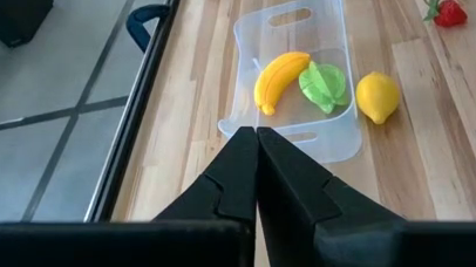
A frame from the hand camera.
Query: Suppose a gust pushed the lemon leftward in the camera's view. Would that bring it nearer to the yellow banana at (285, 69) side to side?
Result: yes
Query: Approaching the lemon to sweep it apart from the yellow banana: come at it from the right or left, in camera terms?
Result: left
